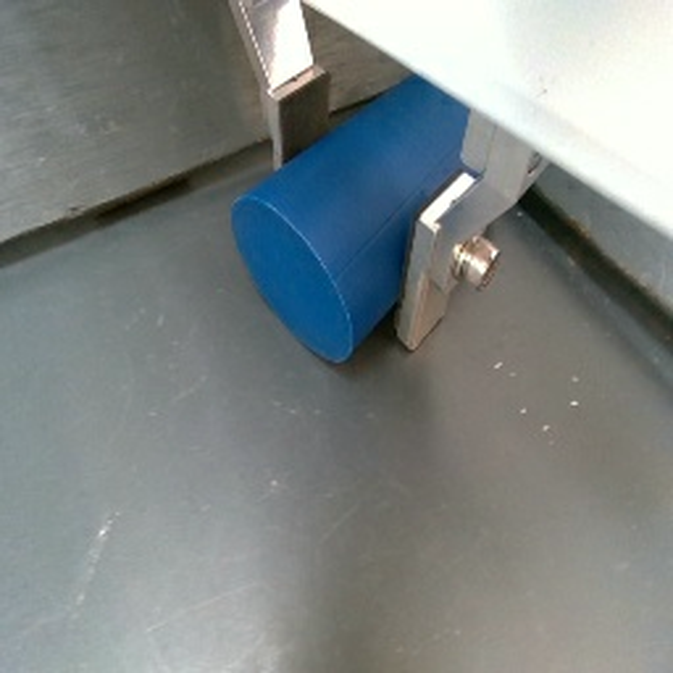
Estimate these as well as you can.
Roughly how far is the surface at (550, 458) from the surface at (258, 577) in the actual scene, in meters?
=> A straight line from the surface at (550, 458) to the surface at (258, 577) would be 0.09 m long.
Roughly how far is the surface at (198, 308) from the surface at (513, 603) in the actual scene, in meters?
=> A straight line from the surface at (198, 308) to the surface at (513, 603) would be 0.11 m long.
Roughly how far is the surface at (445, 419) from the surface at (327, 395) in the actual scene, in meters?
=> A straight line from the surface at (445, 419) to the surface at (327, 395) would be 0.04 m long.
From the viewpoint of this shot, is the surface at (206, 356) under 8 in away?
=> yes
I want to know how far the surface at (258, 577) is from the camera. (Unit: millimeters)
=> The surface at (258, 577) has a depth from the camera of 102 mm.
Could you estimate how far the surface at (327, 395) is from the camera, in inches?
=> Relative to the camera, the surface at (327, 395) sits at a depth of 5 in.
